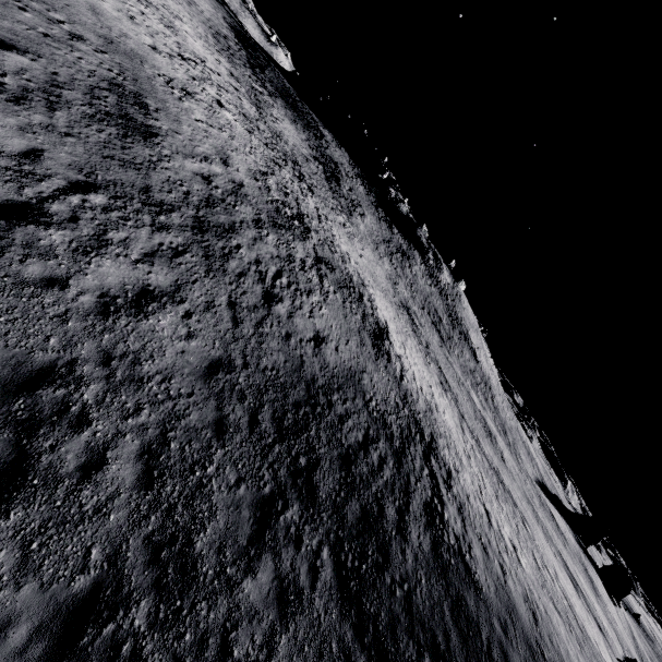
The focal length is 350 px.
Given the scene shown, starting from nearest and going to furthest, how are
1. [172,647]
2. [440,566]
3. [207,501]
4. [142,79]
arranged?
1. [172,647]
2. [207,501]
3. [440,566]
4. [142,79]

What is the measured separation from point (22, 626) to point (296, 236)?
19.0 m

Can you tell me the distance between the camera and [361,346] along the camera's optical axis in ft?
65.0

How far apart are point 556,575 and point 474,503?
703 inches

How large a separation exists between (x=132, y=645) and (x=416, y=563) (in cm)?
937

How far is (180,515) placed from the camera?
7.32 m

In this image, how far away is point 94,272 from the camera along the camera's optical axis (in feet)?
28.9

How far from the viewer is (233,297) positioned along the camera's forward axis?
41.6 feet

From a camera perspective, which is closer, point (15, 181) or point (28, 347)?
point (28, 347)

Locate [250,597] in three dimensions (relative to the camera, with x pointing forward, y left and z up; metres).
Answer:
(7.47, 1.69, -5.60)

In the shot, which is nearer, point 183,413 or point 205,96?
point 183,413

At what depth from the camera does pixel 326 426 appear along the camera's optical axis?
500 inches

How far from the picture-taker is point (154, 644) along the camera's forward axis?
234 inches

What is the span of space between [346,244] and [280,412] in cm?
2709

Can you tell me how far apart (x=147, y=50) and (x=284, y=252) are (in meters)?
12.2

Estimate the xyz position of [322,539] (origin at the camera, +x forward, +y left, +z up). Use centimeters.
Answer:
(974, 23, -574)

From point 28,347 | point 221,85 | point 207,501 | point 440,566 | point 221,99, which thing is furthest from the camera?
point 221,85

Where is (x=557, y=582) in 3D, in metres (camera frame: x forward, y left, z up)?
(27.50, -17.92, -19.83)

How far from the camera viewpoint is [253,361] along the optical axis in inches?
459

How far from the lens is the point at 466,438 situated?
97.8 feet

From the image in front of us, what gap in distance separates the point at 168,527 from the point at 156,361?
379 centimetres

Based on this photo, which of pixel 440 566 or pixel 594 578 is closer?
pixel 440 566

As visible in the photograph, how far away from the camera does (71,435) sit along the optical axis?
666cm
